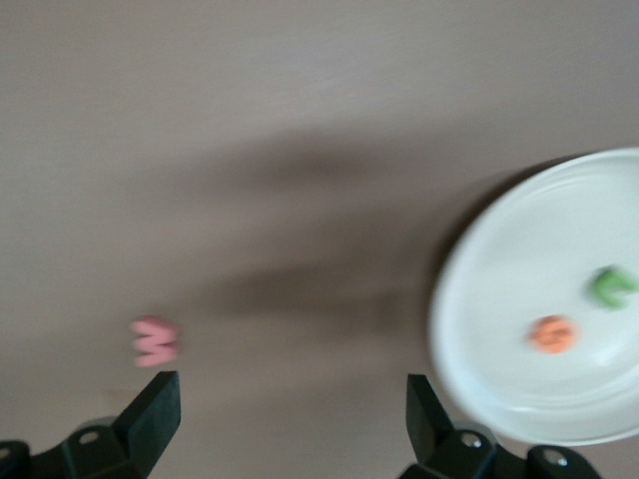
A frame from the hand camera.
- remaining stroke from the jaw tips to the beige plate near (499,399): 94 mm.
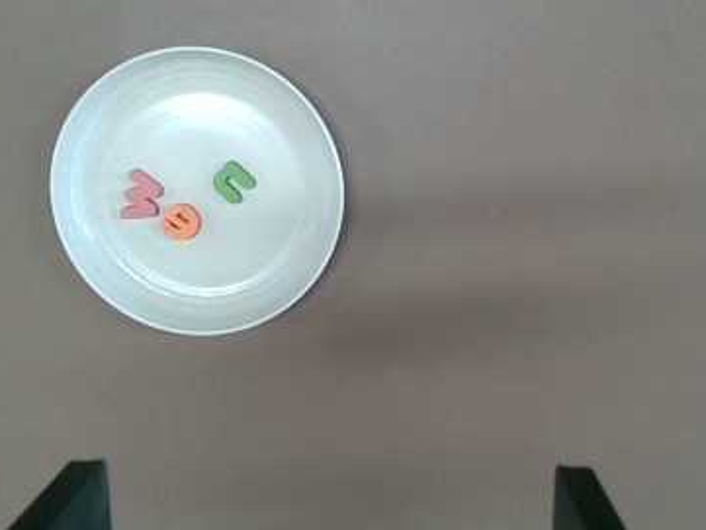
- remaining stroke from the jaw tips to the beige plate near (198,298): 377 mm.
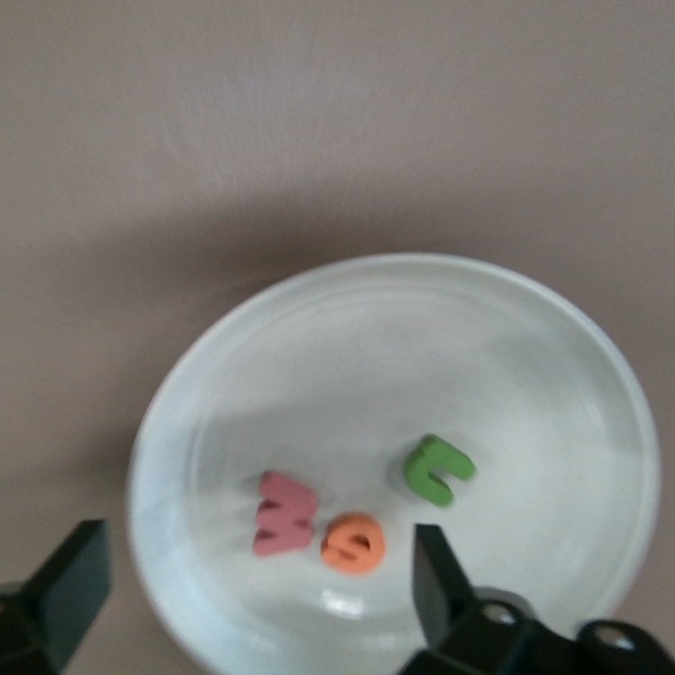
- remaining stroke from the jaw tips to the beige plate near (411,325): 53 mm.
